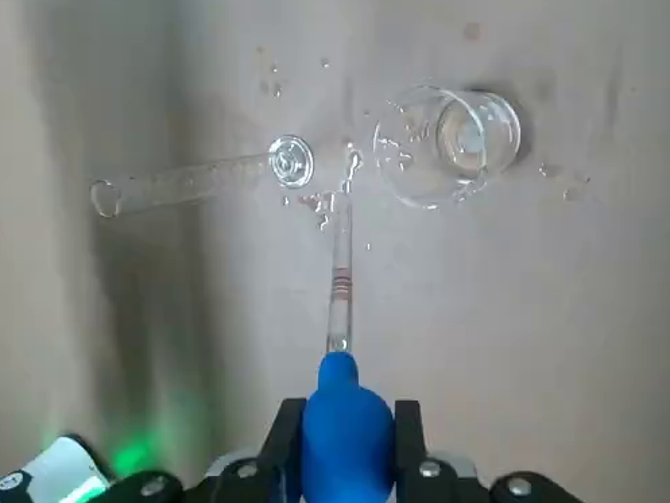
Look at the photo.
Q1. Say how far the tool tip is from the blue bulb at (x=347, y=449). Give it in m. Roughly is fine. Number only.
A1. 0.03

